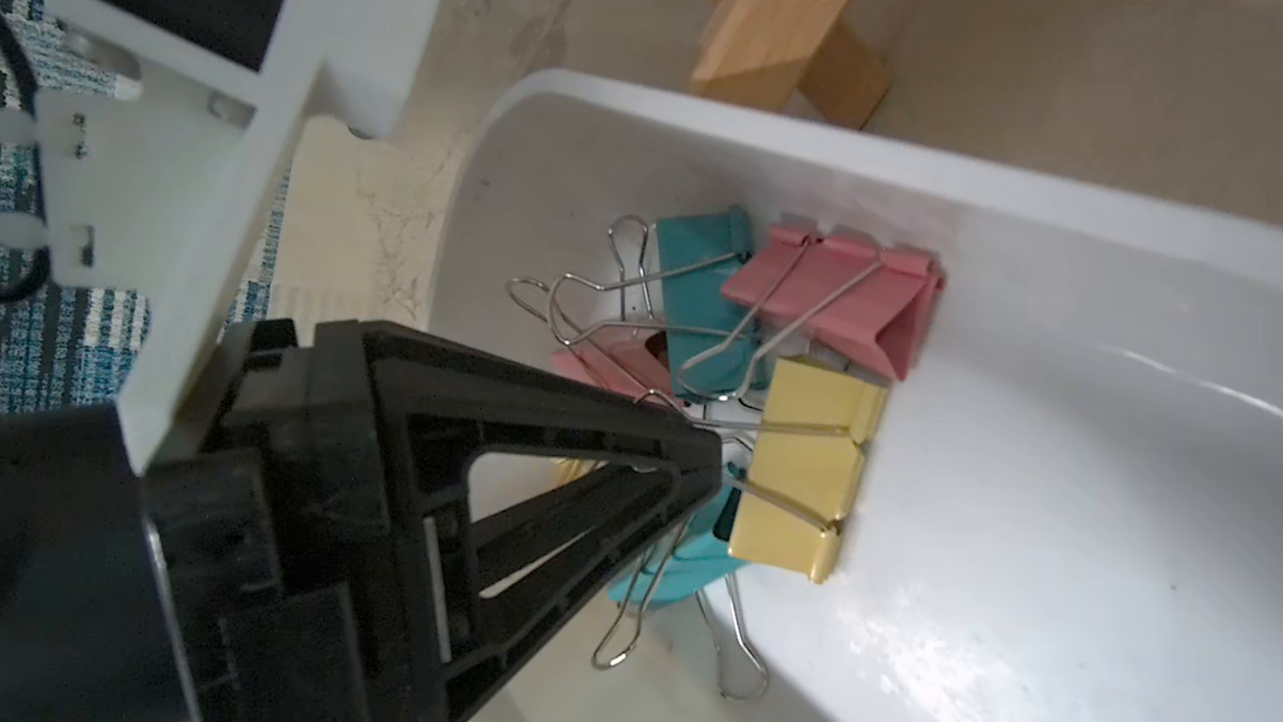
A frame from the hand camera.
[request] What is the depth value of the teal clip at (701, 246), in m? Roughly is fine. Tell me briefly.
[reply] Roughly 0.21 metres from the viewpoint.
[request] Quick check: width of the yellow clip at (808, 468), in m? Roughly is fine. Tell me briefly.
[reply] About 0.03 metres, judging by the image.
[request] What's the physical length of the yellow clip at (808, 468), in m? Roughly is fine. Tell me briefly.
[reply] around 0.05 metres
